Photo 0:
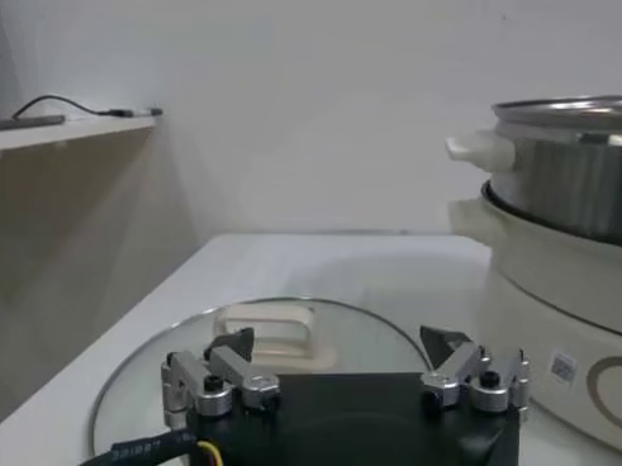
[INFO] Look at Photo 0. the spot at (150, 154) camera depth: 733 millimeters
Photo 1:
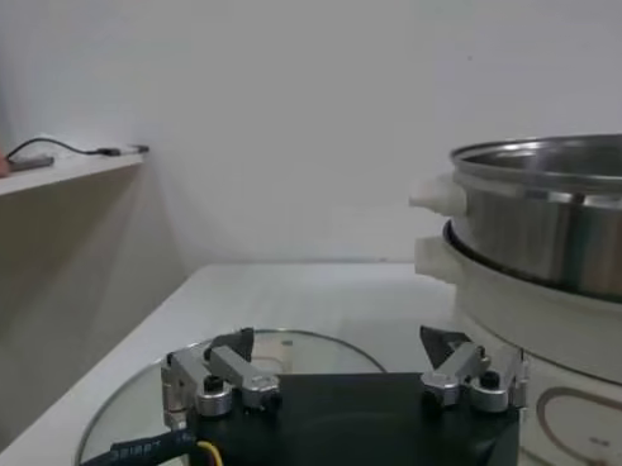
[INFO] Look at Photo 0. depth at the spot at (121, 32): 677 millimeters
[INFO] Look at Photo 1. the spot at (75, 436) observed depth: 367 millimeters
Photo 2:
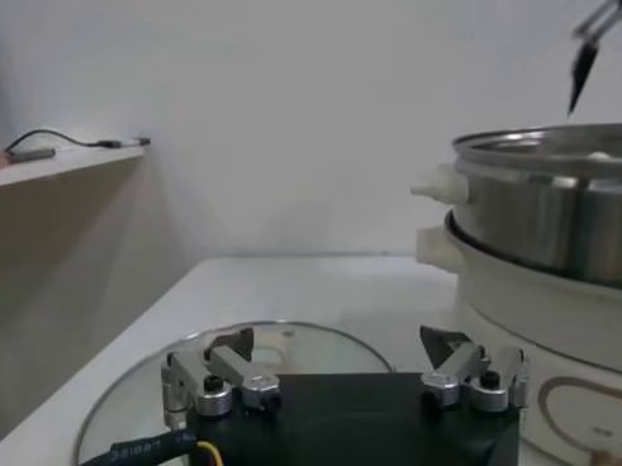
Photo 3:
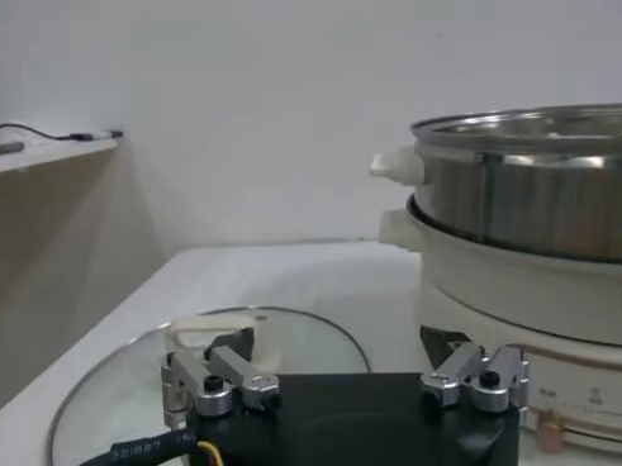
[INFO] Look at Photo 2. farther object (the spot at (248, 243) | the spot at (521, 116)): the spot at (248, 243)
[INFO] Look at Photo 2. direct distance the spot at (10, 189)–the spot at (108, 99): 278 millimeters
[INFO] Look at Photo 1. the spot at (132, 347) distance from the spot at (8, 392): 668 millimeters
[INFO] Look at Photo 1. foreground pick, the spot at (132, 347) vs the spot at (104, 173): the spot at (132, 347)
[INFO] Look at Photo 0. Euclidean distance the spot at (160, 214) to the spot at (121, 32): 307 millimeters
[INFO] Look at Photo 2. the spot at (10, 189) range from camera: 798 millimeters
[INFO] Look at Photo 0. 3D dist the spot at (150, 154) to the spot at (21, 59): 269 millimeters
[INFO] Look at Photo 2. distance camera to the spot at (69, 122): 745 millimeters
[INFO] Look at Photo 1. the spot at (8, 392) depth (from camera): 936 millimeters
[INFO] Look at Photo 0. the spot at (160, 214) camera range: 766 millimeters
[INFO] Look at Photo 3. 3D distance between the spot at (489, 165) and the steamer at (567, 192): 48 millimeters
